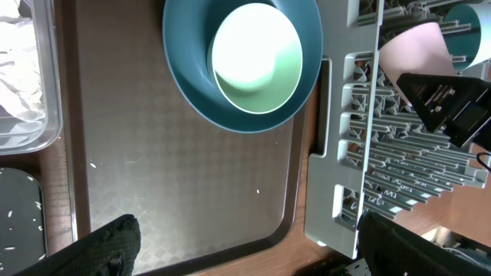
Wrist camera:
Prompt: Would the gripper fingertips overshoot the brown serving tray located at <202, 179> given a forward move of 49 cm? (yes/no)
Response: yes

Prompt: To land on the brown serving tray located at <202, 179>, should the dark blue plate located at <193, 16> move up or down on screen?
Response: down

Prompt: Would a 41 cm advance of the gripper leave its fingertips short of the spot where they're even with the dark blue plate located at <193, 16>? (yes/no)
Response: no

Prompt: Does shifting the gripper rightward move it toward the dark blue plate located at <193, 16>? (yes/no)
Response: no

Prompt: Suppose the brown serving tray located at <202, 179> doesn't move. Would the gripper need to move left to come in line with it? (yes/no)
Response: yes

